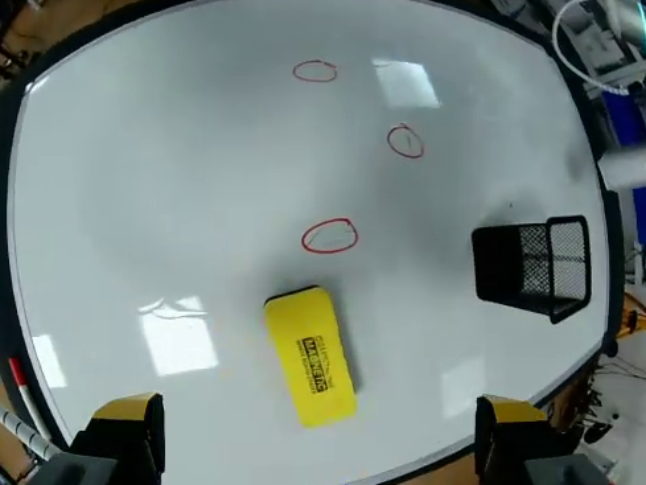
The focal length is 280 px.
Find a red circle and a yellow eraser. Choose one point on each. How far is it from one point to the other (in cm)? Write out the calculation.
Red circle: at (308, 62), depth ~ 20.4 cm
Yellow eraser: at (303, 325), depth ~ 19.6 cm
Offset in the image plane ~ 23.7 cm
Depth offset = 20.4 - 19.6 = 0.8 cm
Distance = sqrt(offset in the image plane**2 + depth offset**2) = sqrt(23.7**2 + 0.8**2) = 23.7 cm
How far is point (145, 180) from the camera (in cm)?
19.2
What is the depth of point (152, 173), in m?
0.192
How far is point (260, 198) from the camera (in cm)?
21.0
